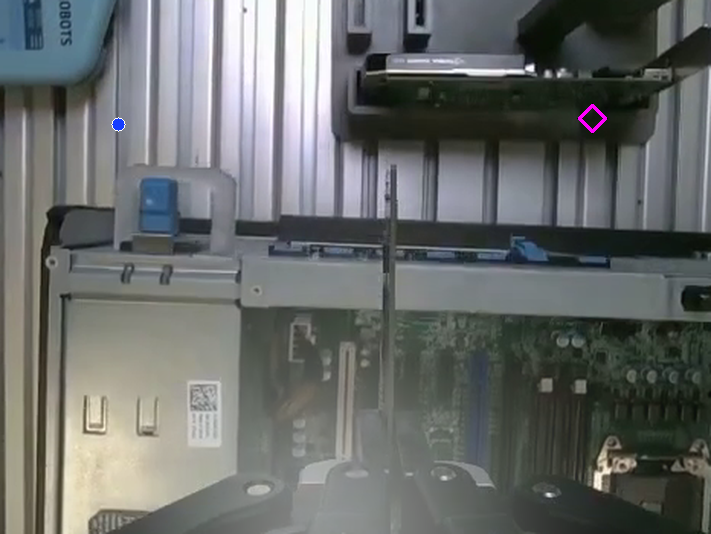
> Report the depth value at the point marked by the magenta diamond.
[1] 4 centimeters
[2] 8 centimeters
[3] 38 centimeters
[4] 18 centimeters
3
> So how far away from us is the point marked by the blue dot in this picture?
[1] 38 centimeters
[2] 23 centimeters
1
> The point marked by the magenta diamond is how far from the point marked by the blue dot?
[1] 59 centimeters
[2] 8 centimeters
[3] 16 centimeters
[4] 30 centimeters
4
